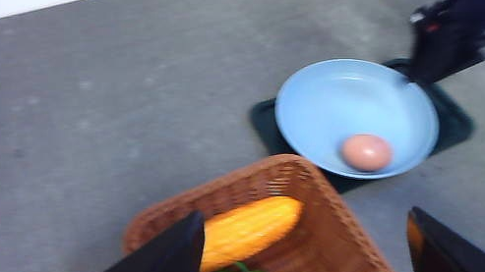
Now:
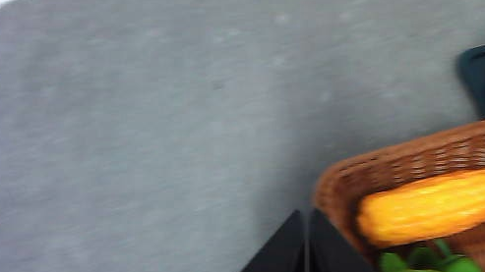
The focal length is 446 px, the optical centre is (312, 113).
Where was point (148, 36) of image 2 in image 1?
out of view
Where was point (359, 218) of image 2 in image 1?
hidden
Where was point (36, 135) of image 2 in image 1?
out of view
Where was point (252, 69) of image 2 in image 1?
[55, 135]
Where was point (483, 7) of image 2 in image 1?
[267, 68]
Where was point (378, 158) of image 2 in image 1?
[180, 200]
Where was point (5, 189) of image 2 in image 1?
out of view
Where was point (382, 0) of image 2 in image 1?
[183, 65]
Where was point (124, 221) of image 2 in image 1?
out of view
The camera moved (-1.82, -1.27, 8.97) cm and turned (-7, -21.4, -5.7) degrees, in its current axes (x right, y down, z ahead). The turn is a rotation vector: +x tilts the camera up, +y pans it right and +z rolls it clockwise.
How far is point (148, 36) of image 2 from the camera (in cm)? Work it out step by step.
Same point in image 1: out of view, so can't triangulate
Depth by eye ~ 60.5 cm
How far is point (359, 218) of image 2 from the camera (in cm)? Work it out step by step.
Same point in image 1: hidden, so can't triangulate
Depth by eye ~ 36.1 cm
